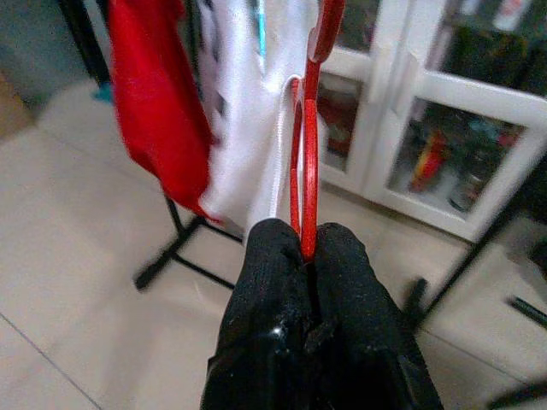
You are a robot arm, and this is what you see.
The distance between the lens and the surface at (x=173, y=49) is 42 centimeters.
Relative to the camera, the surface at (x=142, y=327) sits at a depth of 88 centimeters.
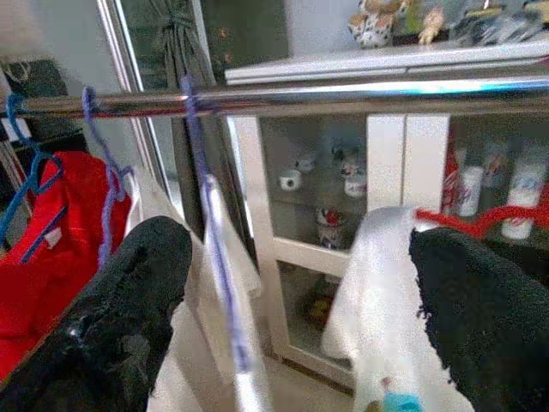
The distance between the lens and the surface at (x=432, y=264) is 9 centimeters.
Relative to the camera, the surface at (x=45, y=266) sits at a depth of 37 centimeters.
